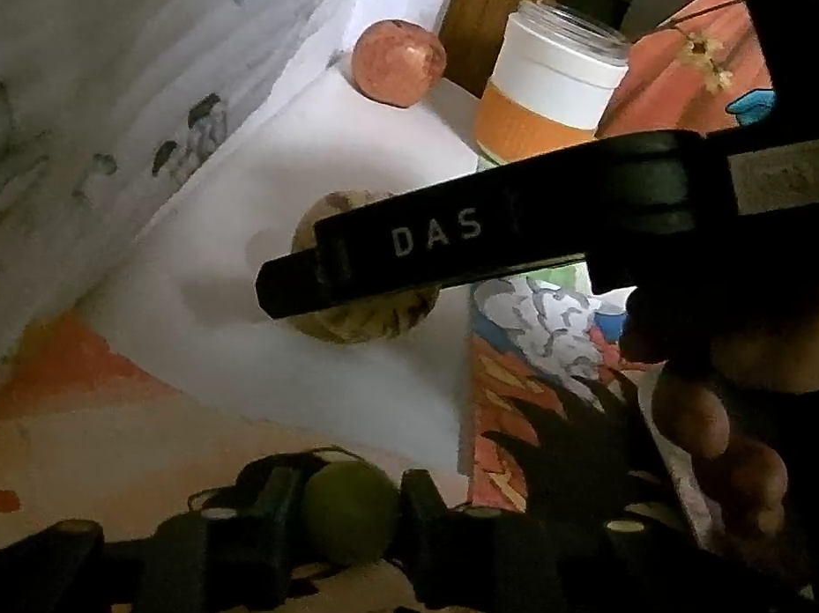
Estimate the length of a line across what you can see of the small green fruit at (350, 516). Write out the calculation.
Real span ≈ 2.5 cm
Opposite edges: (350, 460), (350, 564)
Apparent span = 564 - 460 = 104 px
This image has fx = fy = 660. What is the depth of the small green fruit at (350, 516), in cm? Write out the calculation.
Distance = focal length · real span / apparent span = 660 · 2.5 / 104 = 15.9 cm
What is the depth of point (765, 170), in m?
0.105
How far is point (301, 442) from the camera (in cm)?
19.2
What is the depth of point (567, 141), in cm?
39.7
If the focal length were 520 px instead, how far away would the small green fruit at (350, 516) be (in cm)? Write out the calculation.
Distance = focal length · real span / apparent span = 520 · 2.5 / 104 = 12.5 cm
